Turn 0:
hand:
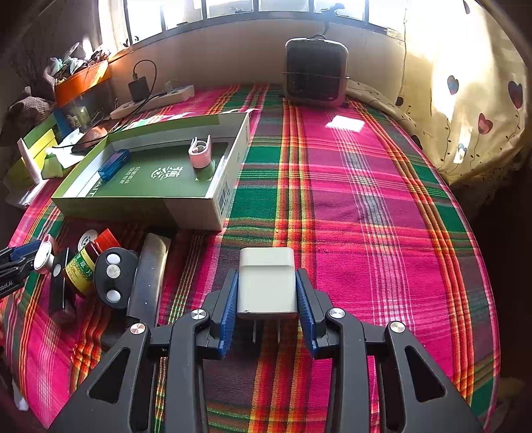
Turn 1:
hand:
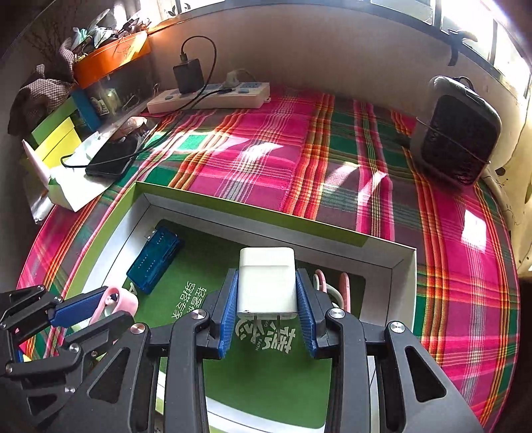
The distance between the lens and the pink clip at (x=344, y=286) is 5 inches.
